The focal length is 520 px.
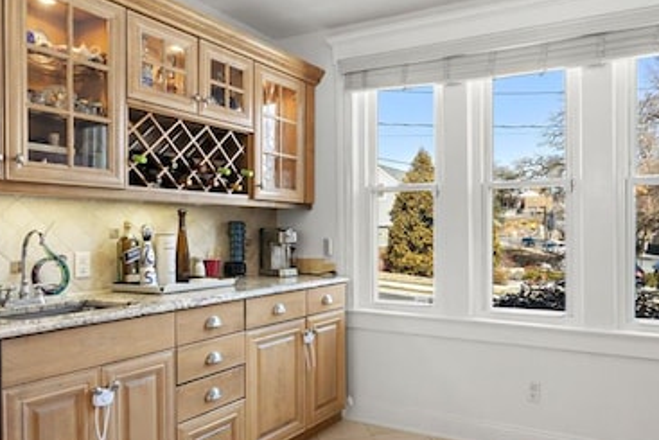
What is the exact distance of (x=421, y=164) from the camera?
3356 millimetres

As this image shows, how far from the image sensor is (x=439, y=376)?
317 centimetres

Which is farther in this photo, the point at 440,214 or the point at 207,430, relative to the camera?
the point at 440,214

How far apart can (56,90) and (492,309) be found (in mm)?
2449

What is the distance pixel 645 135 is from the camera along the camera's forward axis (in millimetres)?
2608

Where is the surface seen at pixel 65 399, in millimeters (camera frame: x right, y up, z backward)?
(-917, -642, -1981)

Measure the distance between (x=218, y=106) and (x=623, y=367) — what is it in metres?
2.59

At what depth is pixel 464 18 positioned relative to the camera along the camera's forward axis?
309 centimetres

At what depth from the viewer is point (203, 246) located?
3408 millimetres

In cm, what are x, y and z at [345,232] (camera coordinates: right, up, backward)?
(13, -9, -355)

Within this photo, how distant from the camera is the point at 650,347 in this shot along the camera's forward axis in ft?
8.13

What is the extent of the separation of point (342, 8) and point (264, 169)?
110 centimetres

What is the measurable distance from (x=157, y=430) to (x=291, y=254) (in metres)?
1.63

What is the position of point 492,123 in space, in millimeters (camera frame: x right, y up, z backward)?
(998, 585, -3098)

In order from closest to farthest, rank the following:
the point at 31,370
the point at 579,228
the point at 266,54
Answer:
1. the point at 31,370
2. the point at 579,228
3. the point at 266,54

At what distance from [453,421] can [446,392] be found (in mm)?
176

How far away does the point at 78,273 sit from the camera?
2711mm

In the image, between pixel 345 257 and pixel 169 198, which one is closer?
pixel 169 198

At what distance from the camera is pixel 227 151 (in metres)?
3.15

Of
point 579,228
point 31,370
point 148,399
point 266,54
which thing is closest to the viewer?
point 31,370

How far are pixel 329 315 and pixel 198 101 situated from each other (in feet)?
4.75

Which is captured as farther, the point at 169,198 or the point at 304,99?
the point at 304,99

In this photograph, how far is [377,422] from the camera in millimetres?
3374
